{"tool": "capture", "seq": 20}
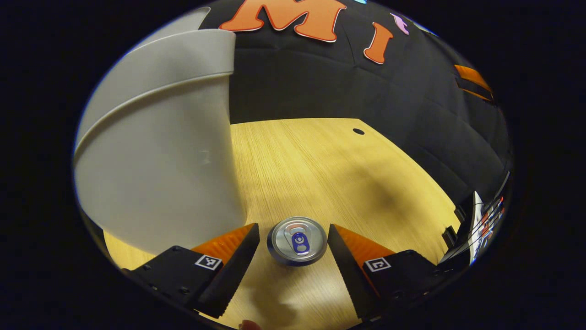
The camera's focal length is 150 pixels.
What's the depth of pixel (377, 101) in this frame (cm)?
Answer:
Estimated at 61.4 cm.
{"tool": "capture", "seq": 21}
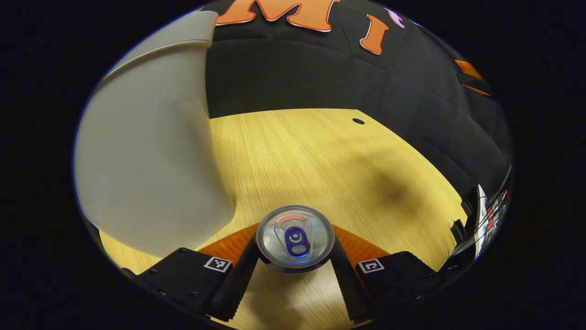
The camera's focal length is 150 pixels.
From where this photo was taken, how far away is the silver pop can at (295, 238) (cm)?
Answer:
Estimated at 9.3 cm.
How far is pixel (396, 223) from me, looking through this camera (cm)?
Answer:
Roughly 20.0 cm.
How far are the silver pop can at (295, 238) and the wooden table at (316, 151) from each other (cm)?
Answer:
That's roughly 26.3 cm.
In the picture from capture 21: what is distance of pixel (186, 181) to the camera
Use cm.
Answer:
Close to 10.0 cm.
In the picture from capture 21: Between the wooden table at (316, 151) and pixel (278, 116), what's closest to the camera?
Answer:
The wooden table at (316, 151) is in front.
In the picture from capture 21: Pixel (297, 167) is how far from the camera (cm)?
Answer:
Estimated at 28.6 cm.
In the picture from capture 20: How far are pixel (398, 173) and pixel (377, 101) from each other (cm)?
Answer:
Estimated: 49.9 cm.
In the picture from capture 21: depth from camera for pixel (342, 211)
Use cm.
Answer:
It's roughly 22.0 cm from the lens.
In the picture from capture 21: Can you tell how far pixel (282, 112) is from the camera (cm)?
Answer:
It's roughly 48.2 cm from the lens.
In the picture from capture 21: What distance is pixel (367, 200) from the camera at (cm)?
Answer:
Around 23.8 cm.
